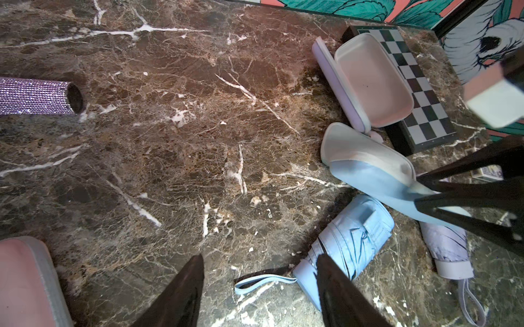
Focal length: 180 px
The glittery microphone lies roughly 29 centimetres from the fingertips.
